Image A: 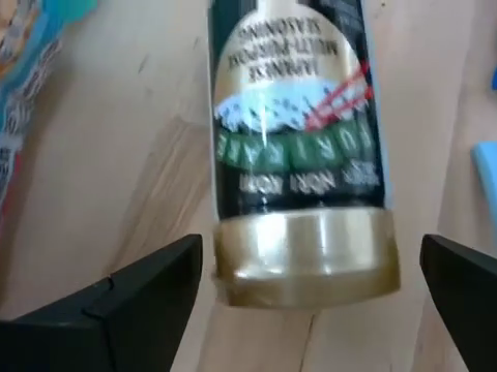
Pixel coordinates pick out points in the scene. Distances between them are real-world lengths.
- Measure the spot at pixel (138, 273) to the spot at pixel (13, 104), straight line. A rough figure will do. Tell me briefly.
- I'd say 3 inches.
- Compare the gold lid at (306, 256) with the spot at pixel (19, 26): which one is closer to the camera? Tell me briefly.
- It's the gold lid at (306, 256).
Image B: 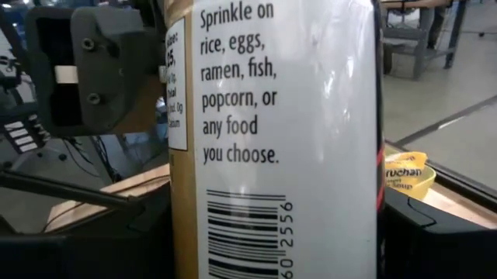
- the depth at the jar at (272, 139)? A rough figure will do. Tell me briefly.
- It's about 2 inches away.
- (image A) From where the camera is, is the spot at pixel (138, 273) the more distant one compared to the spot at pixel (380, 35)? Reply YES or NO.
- NO
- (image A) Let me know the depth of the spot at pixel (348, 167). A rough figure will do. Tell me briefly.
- Approximately 3 inches.
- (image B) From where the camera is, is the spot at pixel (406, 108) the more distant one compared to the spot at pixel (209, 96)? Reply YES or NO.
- YES
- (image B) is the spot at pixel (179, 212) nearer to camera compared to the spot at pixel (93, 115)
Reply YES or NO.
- YES
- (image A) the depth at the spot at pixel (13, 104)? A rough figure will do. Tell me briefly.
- Roughly 5 inches.
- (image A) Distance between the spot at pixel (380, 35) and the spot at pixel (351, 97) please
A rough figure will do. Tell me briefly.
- ~4 inches
